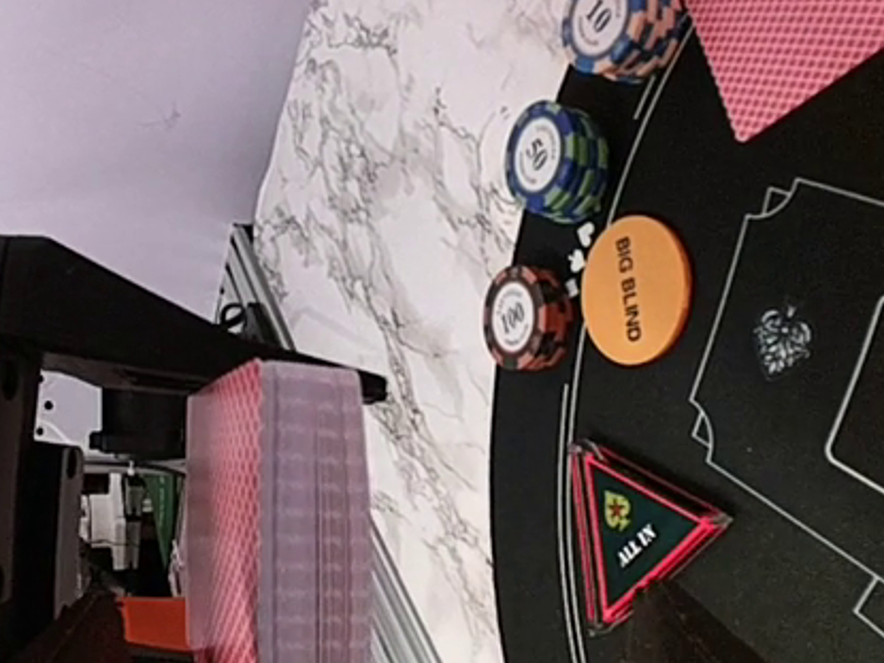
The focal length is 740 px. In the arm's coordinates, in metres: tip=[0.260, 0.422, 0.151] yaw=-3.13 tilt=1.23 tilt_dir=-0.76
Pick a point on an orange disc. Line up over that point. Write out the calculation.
Orange disc: pixel (637, 276)
Going straight down, the gripper lands at: (380, 631)
Error right in the image ≈ -0.070 m (measured parallel to the ground, though from here the point appears right of the landing spot)
Error up in the image ≈ 0.078 m
Image right, in the arm's axes = (cos(yaw), sin(yaw)) = (cos(-3.13), sin(-3.13)) = (-1.000, -0.012)
Image up, in the arm's axes = (-sin(yaw), cos(yaw)) = (0.012, -1.000)
Move = error right × image right + error up × image up = -0.070 × (-1.000, -0.012) + 0.078 × (0.012, -1.000) = (0.071, -0.077) m
New position = tip + move = (0.260, 0.422) + (0.071, -0.077) = (0.331, 0.345) m
Length of the move = √(0.071² + (-0.077)²) = 0.105 m
Lined up already (within 0.02 m)? 0.105 ≥ 0.02, so no
